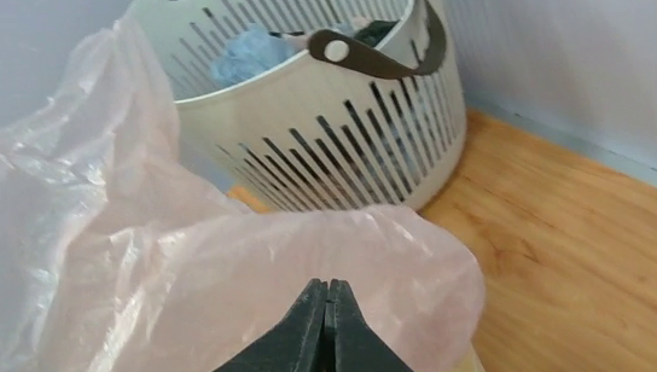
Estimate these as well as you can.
- far object the spot at pixel (112, 284) vs the spot at pixel (227, 132): the spot at pixel (227, 132)
- the spot at pixel (0, 17) camera distance: 61.4 centimeters
- distance from the spot at pixel (112, 284) to the spot at pixel (314, 157): 31.0 centimeters
- viewer distance to the spot at pixel (314, 157): 49.9 centimeters
- the spot at pixel (465, 173) depth from viewpoint: 65.4 centimeters
